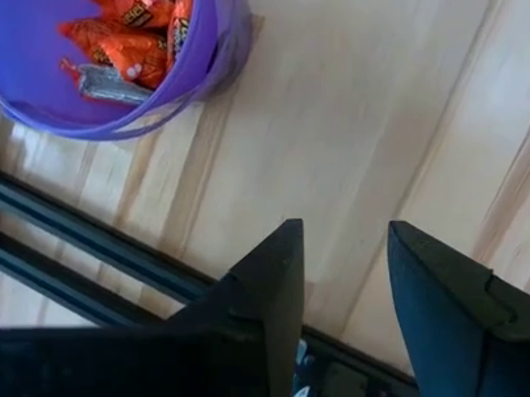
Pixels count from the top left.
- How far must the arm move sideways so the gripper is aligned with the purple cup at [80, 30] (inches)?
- Left 6.4 in
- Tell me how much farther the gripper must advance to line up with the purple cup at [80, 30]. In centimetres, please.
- 19.5 cm
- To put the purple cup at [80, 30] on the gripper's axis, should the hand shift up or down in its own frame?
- Up
